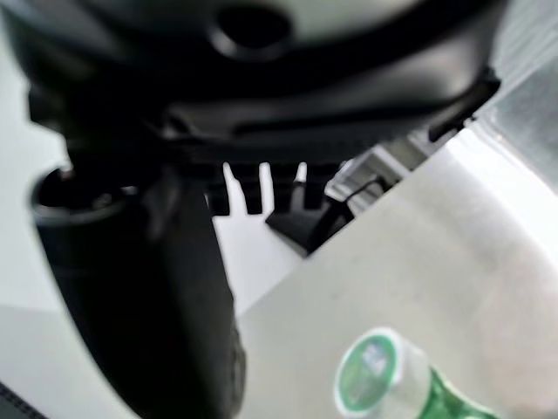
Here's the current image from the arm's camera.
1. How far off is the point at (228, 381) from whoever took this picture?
91 mm
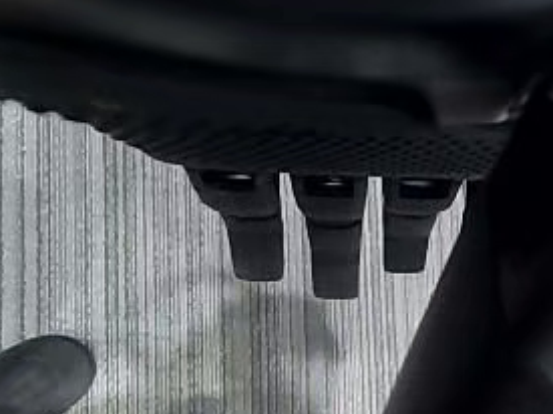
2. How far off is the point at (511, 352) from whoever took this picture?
62 mm
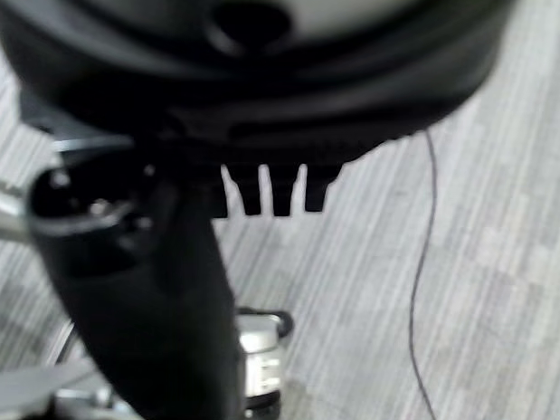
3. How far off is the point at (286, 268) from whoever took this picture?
661 mm
